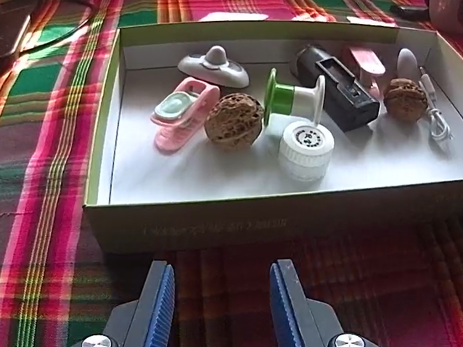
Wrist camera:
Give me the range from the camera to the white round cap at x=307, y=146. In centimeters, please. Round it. 18 centimeters
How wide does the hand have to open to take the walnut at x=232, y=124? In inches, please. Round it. 1 inch
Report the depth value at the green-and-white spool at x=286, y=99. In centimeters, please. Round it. 20 centimeters
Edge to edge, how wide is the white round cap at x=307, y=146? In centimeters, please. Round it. 3 centimeters
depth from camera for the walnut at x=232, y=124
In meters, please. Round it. 0.19 meters
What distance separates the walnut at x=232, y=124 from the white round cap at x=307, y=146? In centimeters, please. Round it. 4 centimeters
